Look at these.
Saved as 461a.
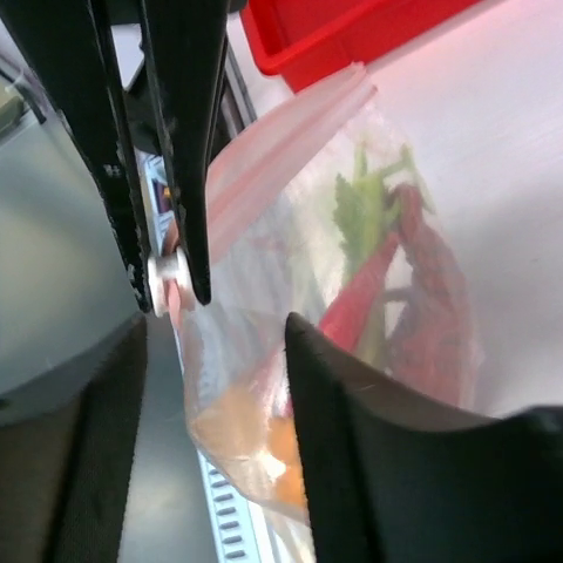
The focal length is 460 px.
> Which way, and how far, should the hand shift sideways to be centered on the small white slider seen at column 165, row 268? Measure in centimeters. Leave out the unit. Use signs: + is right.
-1.3
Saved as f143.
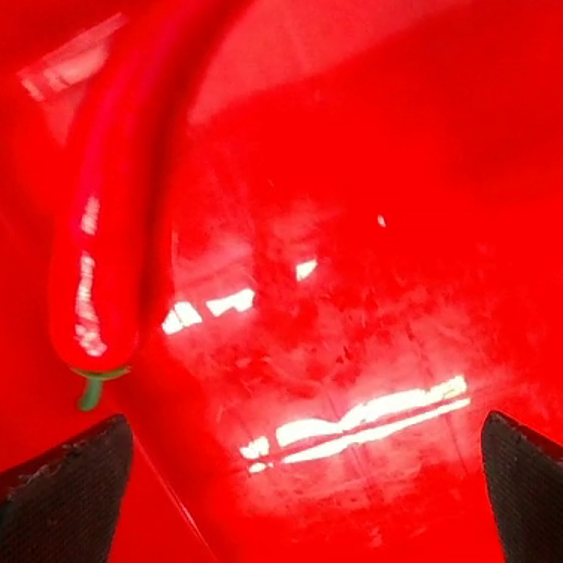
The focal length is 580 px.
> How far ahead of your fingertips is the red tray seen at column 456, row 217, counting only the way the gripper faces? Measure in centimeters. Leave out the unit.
7.6
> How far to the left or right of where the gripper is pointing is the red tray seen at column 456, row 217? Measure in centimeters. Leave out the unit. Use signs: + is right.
5.2
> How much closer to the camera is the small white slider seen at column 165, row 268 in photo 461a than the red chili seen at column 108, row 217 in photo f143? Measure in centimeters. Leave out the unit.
6.4
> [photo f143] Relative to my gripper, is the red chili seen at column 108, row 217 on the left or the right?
left
